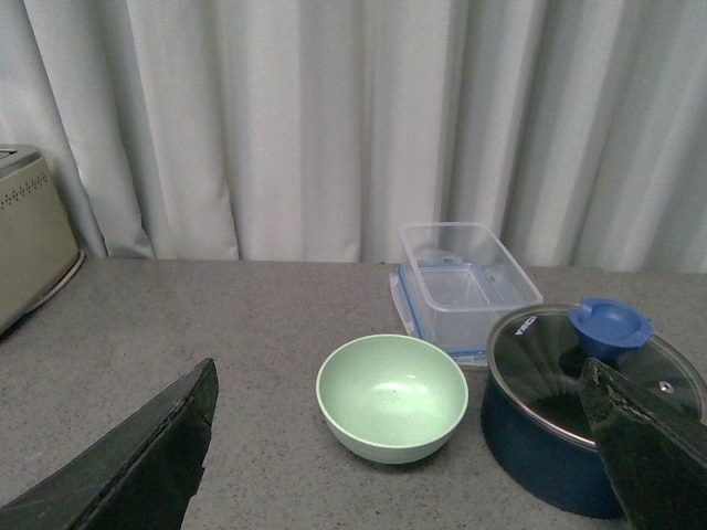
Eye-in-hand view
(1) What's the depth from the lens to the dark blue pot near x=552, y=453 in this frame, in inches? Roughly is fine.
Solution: approx. 13 inches
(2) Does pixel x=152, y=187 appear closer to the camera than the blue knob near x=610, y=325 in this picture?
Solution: no
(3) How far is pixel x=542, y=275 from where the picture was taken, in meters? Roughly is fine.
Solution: approx. 0.68 meters
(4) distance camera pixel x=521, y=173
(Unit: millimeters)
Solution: approx. 655 millimeters
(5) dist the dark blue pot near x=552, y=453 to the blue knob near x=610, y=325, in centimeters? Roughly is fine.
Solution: approx. 11 centimeters
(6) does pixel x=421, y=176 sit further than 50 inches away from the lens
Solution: no
